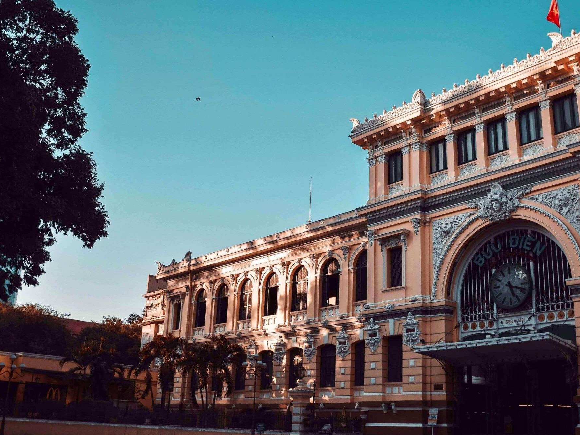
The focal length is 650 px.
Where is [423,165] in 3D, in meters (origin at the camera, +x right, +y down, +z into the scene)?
(6.29, -2.46, 30.42)

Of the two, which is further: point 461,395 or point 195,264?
point 195,264

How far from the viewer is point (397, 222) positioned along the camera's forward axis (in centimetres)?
3021

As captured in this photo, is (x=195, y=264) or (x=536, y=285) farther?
(x=195, y=264)

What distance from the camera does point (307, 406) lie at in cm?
2948

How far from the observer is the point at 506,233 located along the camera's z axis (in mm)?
26775

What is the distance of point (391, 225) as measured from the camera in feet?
100

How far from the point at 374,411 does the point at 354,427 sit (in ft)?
3.66

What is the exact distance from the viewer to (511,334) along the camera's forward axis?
82.4ft

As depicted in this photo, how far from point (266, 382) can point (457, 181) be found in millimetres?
17230

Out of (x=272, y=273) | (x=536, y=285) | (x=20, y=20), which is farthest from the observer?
(x=272, y=273)

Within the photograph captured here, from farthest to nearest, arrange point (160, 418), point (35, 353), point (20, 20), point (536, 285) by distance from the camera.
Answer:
1. point (35, 353)
2. point (160, 418)
3. point (536, 285)
4. point (20, 20)

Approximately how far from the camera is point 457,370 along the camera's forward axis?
26.8m

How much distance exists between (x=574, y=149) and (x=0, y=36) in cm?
1991

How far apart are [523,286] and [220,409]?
65.2 ft

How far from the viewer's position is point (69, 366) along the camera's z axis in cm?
4883

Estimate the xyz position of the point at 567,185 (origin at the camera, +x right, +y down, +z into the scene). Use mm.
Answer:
(10640, -1228, 24489)

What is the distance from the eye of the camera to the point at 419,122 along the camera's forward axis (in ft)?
101

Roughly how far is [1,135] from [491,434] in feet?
67.2

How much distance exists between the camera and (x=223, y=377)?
114ft

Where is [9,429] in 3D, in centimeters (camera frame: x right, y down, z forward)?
(-1254, 948, 2972)

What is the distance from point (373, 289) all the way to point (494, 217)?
7.20 meters
